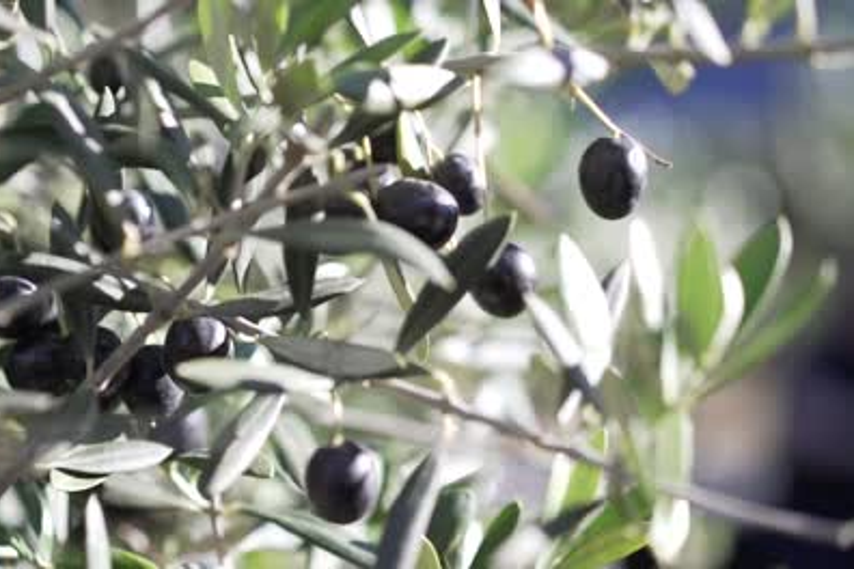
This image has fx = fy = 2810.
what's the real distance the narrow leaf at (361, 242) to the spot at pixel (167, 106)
around 11.9 cm
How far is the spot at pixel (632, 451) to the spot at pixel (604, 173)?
around 12.4 cm
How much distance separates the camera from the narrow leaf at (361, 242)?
around 65.6 cm
